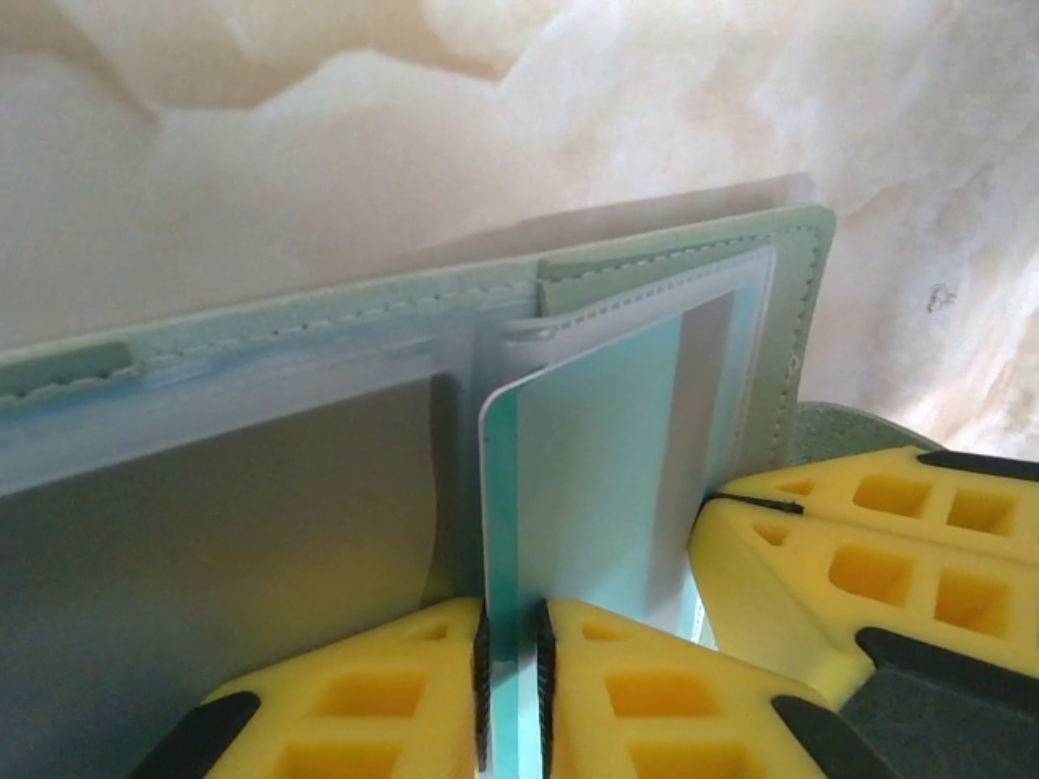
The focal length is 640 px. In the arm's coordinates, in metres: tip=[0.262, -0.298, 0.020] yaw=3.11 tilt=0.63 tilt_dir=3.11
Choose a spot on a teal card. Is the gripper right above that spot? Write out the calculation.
Teal card: pixel (593, 471)
Going straight down, the gripper lands at: (514, 628)
Error right in the image ~ 0.013 m
Error up in the image ~ 0.022 m
Image right, in the arm's axes = (cos(yaw), sin(yaw)) = (cos(3.11), sin(3.11)) = (-1.000, 0.032)
Image up, in the arm's axes = (-sin(yaw), cos(yaw)) = (-0.032, -1.000)
Move = error right * image right + error up * image up = 0.013 * (-1.000, 0.032) + 0.022 * (-0.032, -1.000) = (-0.014, -0.022) m
Goal = tip + move = (0.262, -0.298) + (-0.014, -0.022) = (0.248, -0.320) m
Distance to move = sqrt((-0.014)**2 + (-0.022)**2) = 0.026 m
Lined up (within 0.02 m)? 0.026 >= 0.02, so no
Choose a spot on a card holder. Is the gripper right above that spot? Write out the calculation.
Card holder: pixel (327, 325)
Going straight down, the gripper lands at: (514, 628)
Error right in the image ~ -0.020 m
Error up in the image ~ 0.049 m
Image right, in the arm's axes = (cos(yaw), sin(yaw)) = (cos(3.11), sin(3.11)) = (-1.000, 0.032)
Image up, in the arm's axes = (-sin(yaw), cos(yaw)) = (-0.032, -1.000)
Move = error right * image right + error up * image up = -0.020 * (-1.000, 0.032) + 0.049 * (-0.032, -1.000) = (0.018, -0.050) m
Goal = tip + move = (0.262, -0.298) + (0.018, -0.050) = (0.280, -0.348) m
Distance to move = sqrt(0.018**2 + (-0.050)**2) = 0.053 m
Lined up (within 0.02 m)? 0.053 >= 0.02, so no
